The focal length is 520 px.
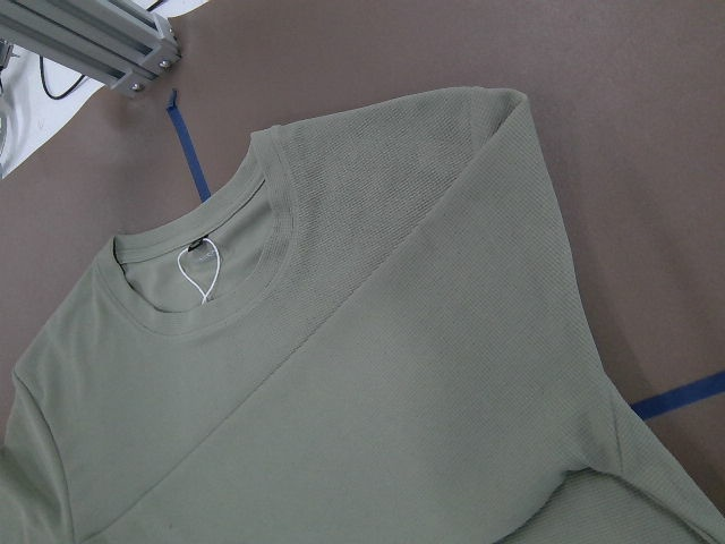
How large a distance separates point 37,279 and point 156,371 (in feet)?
0.558

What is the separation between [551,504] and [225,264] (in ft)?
0.903

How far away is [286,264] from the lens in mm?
381

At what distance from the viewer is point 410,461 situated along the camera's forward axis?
0.334 metres

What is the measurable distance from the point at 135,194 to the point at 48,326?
6.11 inches

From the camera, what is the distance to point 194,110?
0.426m

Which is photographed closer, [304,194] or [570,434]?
[570,434]

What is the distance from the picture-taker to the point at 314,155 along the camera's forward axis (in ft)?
1.233

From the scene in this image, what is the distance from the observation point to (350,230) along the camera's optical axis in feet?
1.190

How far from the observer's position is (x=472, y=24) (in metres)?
0.336

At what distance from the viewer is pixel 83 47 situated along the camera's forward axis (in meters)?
0.376

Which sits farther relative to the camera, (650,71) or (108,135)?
(108,135)

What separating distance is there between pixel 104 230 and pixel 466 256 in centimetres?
32.2

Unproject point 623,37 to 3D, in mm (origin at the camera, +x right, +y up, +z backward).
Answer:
(149, 134, -300)

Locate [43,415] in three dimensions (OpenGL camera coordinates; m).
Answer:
(-0.294, -0.133, -0.479)

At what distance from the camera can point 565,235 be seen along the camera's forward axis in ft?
0.977

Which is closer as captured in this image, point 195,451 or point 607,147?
point 607,147

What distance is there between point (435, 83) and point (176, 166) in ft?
0.729

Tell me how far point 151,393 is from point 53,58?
26.4 centimetres

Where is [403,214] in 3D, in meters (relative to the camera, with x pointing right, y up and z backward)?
(0.026, 0.037, -0.347)

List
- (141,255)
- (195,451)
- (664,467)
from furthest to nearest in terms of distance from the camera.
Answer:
(141,255) → (195,451) → (664,467)

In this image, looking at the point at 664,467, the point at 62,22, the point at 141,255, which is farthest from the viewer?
the point at 141,255

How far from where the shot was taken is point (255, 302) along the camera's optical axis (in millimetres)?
390
